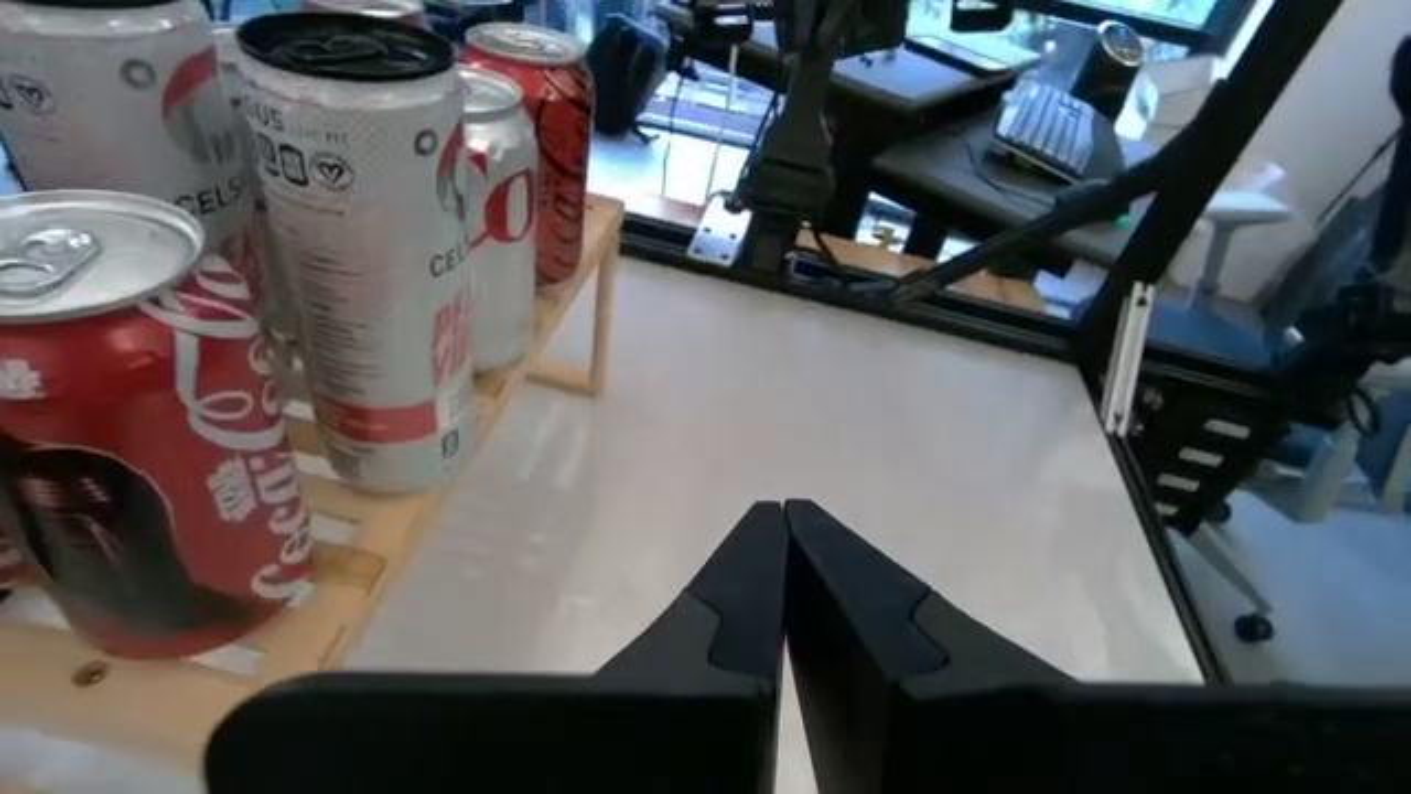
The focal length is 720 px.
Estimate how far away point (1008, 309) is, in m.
0.814
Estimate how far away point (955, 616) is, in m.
0.070
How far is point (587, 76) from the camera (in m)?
0.343
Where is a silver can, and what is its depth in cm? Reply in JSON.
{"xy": [501, 144], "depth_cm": 26.6}
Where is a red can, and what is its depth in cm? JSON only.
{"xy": [532, 54], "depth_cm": 32.1}
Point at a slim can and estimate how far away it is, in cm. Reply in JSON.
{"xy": [115, 111], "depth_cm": 19.3}
